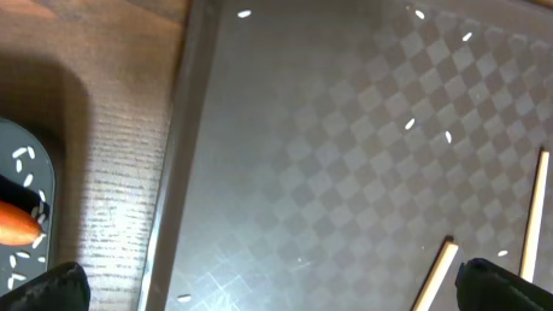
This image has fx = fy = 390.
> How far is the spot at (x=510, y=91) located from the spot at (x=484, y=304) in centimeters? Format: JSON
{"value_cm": 19.9}
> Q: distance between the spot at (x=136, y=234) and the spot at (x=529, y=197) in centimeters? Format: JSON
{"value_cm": 25.0}
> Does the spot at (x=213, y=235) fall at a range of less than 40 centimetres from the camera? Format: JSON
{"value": true}
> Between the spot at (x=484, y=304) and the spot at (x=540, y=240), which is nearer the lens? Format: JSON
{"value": "spot at (x=484, y=304)"}
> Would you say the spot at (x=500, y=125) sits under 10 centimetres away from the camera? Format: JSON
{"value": false}
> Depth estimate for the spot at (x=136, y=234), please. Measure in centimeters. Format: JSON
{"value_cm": 21.2}
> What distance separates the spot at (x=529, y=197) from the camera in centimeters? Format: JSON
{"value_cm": 26.2}
